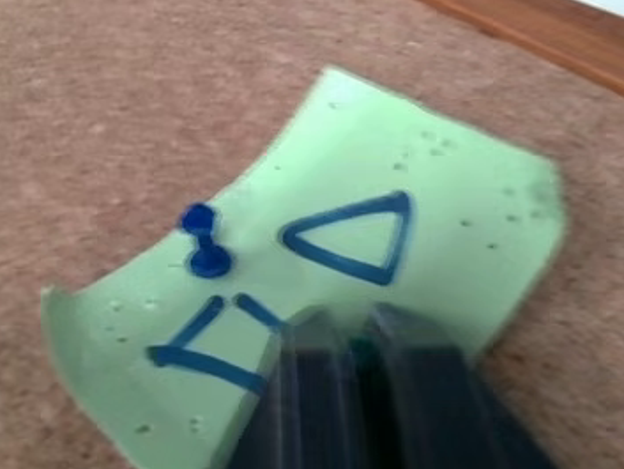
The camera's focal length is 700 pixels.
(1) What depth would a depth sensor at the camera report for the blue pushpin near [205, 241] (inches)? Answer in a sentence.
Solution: Measured from the camera, the blue pushpin near [205, 241] is 4 in away.
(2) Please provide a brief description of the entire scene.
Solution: A light green piece of paper with curling edges is fixed by a blue pushpin to a brown, speckled board. Blue lines are drawn on the paper, including a triangle, and small holes are scattered across it. The dark, blurred jaws of a gripper reach in from the bottom, and a strip of wooden frame is visible in the upper right corner.
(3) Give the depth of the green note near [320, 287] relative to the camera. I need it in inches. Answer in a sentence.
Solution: The green note near [320, 287] appears at a camera distance of 4 in.
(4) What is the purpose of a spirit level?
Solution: A spirit level is used to check whether a surface is perfectly horizontal or vertical.
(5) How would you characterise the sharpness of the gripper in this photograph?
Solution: Blurred and out of focus.
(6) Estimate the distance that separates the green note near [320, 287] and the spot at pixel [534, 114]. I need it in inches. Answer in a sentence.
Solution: The straight-line distance between the green note near [320, 287] and the spot at pixel [534, 114] is 2 in.
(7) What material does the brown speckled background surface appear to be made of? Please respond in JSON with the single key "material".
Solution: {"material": "cork"}
